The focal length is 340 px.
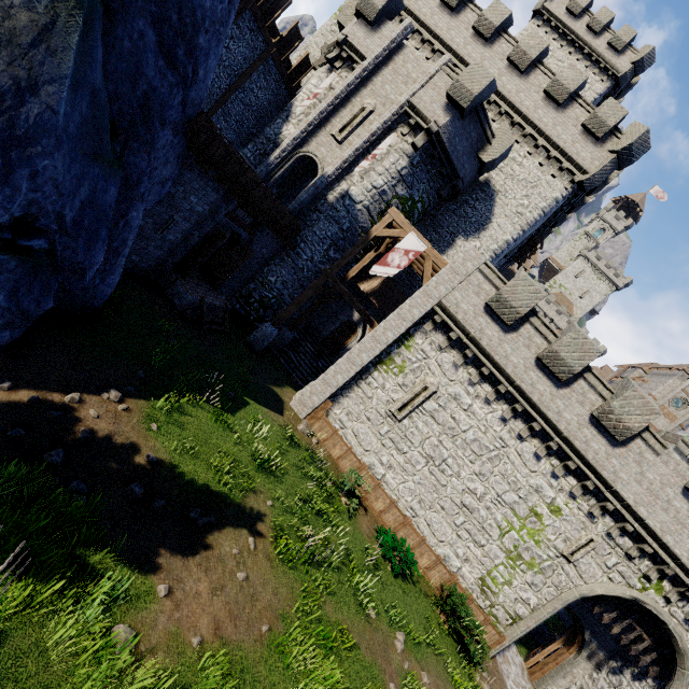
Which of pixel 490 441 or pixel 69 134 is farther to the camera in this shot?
pixel 490 441

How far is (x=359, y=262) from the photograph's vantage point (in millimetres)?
20375

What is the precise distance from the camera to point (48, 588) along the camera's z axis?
479 cm

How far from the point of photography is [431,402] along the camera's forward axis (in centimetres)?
1541

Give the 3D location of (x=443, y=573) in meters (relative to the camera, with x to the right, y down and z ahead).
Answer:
(4.26, 9.90, 14.91)

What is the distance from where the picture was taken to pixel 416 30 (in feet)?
72.3

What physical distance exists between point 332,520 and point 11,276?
11010 millimetres

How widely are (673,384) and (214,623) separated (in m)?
64.3

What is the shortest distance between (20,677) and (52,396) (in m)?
4.41

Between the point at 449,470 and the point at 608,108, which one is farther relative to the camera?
the point at 608,108

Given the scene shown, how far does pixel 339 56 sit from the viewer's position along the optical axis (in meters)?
18.7

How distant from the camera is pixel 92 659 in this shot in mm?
4602

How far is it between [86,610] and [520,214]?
953 inches

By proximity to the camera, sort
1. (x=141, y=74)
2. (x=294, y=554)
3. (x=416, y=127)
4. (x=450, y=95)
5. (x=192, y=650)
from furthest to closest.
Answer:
(x=416, y=127), (x=450, y=95), (x=294, y=554), (x=141, y=74), (x=192, y=650)

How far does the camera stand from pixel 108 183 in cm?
743

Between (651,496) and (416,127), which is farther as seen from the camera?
(416,127)

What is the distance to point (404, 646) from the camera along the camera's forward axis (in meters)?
10.4

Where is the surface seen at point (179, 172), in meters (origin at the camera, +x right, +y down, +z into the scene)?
(-5.12, -5.32, 10.68)

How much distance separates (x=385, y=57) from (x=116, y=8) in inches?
627

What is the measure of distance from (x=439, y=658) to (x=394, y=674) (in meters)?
3.39

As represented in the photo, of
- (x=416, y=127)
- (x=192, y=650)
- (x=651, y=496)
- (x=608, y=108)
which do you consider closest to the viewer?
(x=192, y=650)

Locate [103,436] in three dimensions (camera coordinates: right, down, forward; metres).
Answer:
(-4.91, 1.88, 7.03)

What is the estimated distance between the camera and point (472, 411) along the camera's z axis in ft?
49.5
